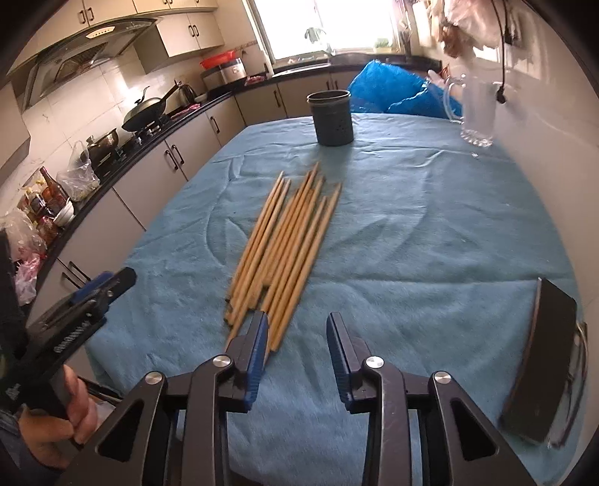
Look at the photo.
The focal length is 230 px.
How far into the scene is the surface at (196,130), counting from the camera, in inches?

44 in or so.

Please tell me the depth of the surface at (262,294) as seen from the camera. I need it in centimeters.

The depth is 23 cm.

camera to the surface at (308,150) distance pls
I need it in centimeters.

About 41 cm.

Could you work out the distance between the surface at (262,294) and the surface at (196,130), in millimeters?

1313 mm

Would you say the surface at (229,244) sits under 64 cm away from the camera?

Yes

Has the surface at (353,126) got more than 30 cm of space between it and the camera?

Yes

